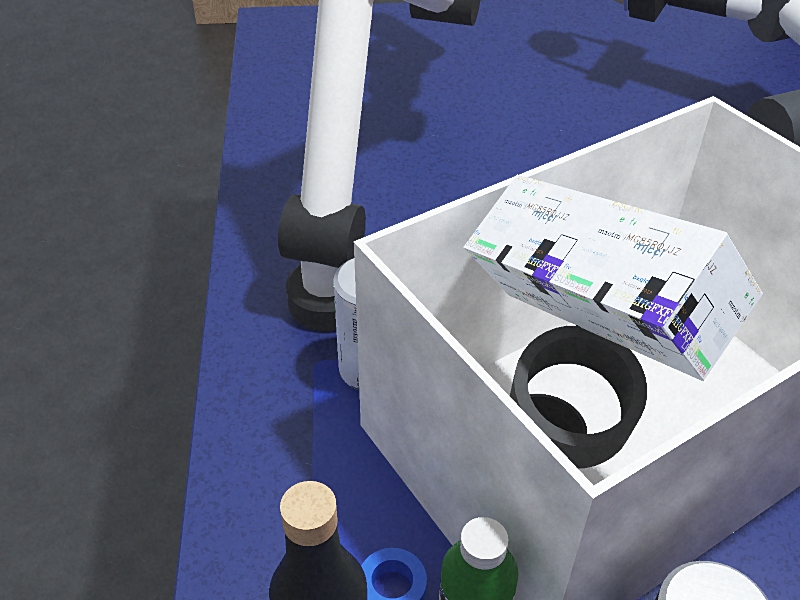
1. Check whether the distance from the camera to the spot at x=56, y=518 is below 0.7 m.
no
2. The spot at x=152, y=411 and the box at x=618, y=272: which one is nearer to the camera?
the box at x=618, y=272
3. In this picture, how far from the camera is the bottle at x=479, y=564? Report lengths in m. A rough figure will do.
0.55 m
